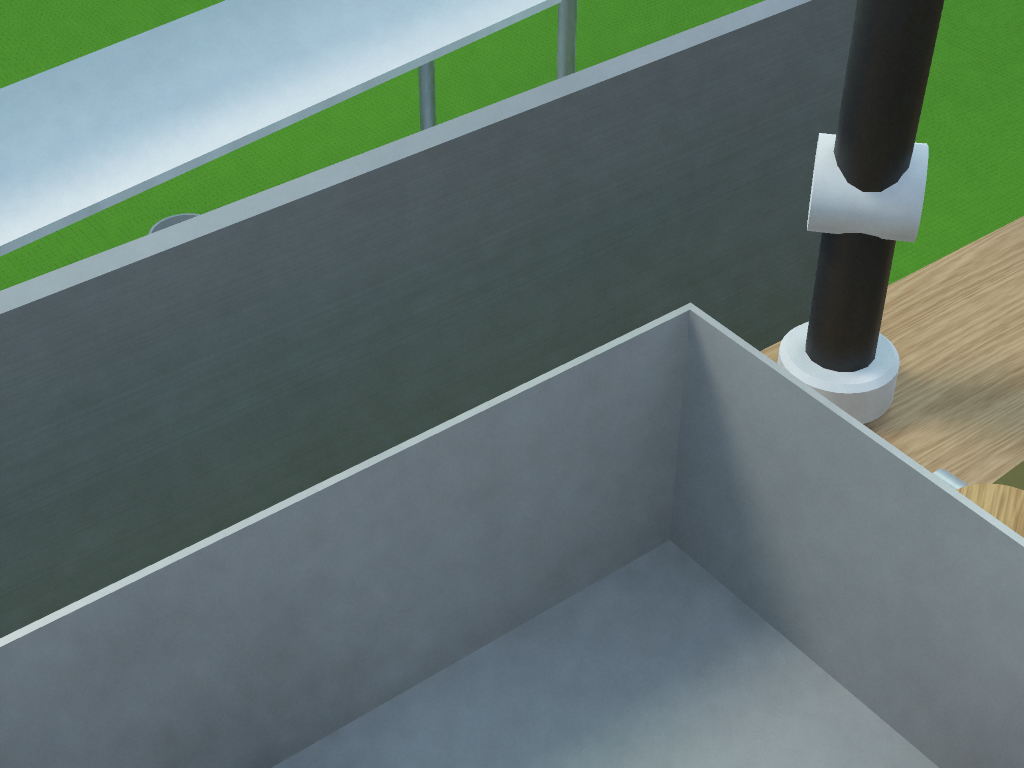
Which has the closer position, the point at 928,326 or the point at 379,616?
the point at 379,616

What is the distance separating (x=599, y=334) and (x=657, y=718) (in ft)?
1.430

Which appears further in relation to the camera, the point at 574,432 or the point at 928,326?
the point at 928,326

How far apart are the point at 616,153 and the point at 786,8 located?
168 mm

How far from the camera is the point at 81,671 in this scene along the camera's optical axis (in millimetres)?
724

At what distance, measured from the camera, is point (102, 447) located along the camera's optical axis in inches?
39.67

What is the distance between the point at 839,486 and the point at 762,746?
0.470 ft

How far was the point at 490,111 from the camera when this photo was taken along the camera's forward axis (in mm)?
1081

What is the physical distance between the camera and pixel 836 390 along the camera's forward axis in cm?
103.6

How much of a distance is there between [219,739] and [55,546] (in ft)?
0.877

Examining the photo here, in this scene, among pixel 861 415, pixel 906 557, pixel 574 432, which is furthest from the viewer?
pixel 861 415

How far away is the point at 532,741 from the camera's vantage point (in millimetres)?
859

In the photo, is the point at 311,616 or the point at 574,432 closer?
the point at 311,616

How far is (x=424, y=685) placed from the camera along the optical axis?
88.8cm

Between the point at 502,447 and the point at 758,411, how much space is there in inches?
5.26

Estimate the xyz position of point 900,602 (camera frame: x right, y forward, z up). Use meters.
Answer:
(0.190, 0.820, -0.107)

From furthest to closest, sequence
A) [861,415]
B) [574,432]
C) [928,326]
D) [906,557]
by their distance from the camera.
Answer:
1. [928,326]
2. [861,415]
3. [574,432]
4. [906,557]

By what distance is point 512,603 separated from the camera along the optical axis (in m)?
0.905

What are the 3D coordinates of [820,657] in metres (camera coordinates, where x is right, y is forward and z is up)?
(0.165, 0.895, -0.146)

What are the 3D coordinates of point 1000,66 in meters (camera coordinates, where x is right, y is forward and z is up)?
(0.839, 2.880, 0.545)

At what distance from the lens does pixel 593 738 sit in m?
0.861

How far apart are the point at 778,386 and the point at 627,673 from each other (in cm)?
18.0

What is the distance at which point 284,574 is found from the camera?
2.543ft
